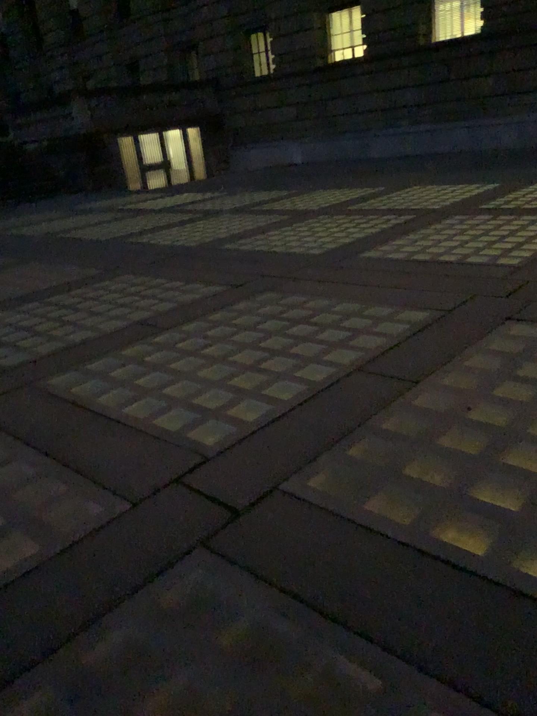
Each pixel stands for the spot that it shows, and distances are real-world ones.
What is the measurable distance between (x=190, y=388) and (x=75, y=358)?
1.14m

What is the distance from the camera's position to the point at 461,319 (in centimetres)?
390

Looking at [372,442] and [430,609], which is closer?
[430,609]

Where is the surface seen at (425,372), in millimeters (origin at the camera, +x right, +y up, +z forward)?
(850, -118, 3207)

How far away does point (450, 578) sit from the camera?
1788 millimetres

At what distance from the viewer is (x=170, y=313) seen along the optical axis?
15.8 feet

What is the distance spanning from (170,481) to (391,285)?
9.53 ft

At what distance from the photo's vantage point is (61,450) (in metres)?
2.86

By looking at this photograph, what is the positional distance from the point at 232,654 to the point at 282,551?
43cm

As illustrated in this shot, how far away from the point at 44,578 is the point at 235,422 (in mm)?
1184

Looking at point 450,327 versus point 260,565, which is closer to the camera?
point 260,565

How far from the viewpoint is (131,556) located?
2.06 m

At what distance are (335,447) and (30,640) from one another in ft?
4.52

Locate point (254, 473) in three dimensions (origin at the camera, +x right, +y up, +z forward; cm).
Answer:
(-5, -51, 249)

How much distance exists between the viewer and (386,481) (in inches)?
91.3

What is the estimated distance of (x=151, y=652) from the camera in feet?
5.47

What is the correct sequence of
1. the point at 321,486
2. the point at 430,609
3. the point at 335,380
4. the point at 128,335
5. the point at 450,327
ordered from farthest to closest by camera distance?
the point at 128,335 > the point at 450,327 > the point at 335,380 > the point at 321,486 > the point at 430,609

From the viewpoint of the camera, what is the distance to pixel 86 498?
2445 mm

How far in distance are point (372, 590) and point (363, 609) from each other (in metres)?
0.08

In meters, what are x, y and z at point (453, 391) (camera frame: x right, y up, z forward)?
(0.92, -0.21, 2.95)

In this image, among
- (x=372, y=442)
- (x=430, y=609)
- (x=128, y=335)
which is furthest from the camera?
(x=128, y=335)

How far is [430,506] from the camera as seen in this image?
2135 mm

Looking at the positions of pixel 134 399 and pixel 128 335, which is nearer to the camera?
pixel 134 399
